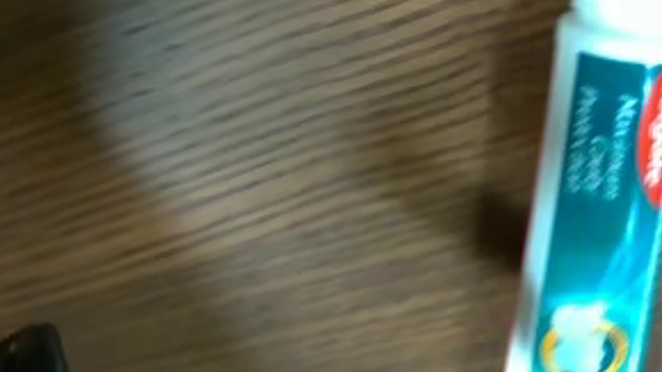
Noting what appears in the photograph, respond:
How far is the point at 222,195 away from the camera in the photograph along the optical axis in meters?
0.15

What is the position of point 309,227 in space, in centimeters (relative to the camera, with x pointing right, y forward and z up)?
(-0.4, 15.0, -0.8)

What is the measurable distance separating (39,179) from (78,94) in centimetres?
2.1

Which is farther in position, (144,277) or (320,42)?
(144,277)

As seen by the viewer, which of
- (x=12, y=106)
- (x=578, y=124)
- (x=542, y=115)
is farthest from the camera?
(x=12, y=106)

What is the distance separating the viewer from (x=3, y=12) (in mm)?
146

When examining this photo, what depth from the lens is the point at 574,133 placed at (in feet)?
0.36

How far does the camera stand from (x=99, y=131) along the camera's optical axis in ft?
0.50

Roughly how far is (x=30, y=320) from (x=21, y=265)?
13 millimetres

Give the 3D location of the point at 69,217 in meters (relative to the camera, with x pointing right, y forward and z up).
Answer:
(-0.052, 0.161, -0.006)

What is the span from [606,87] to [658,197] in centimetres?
2.2

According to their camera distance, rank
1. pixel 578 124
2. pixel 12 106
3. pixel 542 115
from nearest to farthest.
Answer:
pixel 578 124 → pixel 542 115 → pixel 12 106

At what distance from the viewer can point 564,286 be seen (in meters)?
0.12

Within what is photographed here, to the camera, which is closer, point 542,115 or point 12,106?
point 542,115

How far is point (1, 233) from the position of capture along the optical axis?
0.17 meters

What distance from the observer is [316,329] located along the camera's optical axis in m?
0.16

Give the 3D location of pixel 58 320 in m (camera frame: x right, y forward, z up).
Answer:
(-0.057, 0.172, -0.028)

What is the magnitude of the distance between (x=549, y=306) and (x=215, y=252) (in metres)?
0.07

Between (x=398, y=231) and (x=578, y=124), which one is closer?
(x=578, y=124)

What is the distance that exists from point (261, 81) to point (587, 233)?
0.212ft

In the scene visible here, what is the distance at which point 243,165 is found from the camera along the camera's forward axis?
147 millimetres

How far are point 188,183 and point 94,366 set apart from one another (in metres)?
0.05

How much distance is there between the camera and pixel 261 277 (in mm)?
157
